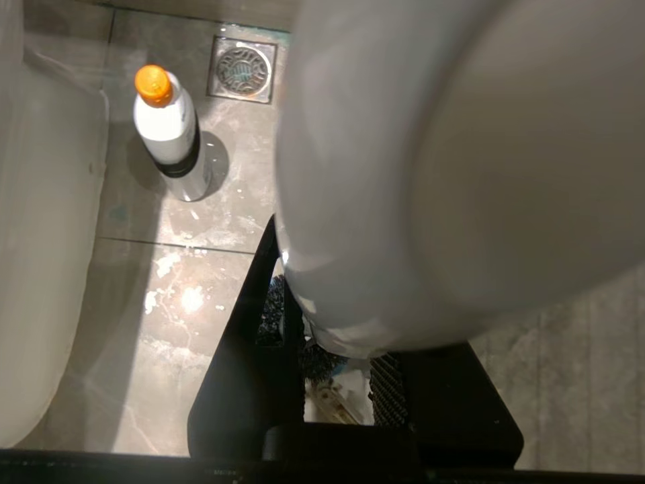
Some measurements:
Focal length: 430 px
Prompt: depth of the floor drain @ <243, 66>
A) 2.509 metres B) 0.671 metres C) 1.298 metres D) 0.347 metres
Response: B)

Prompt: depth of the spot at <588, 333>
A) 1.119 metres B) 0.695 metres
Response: B)

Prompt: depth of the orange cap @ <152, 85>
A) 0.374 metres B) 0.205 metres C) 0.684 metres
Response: A)

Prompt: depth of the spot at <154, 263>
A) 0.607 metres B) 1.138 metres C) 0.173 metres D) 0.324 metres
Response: A)

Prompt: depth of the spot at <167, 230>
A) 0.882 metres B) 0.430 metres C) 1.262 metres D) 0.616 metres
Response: D)

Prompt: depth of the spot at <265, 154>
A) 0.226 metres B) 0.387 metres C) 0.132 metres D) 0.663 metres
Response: D)

